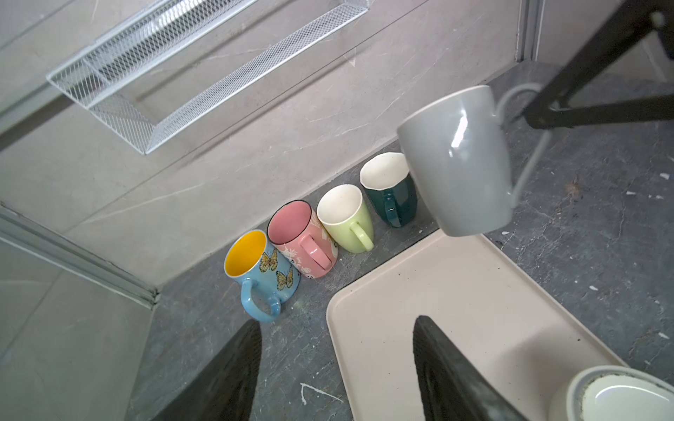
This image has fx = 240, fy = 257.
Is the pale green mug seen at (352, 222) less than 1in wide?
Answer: No
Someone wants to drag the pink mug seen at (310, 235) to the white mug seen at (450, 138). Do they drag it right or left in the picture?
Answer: Right
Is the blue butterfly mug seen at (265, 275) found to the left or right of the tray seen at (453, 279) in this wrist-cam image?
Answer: Left
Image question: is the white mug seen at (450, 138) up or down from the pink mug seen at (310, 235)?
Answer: Up
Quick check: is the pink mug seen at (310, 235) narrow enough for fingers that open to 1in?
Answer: No
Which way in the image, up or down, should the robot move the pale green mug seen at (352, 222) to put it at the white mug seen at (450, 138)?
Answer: Up
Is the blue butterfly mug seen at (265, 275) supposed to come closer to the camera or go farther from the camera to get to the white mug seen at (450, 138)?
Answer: Closer
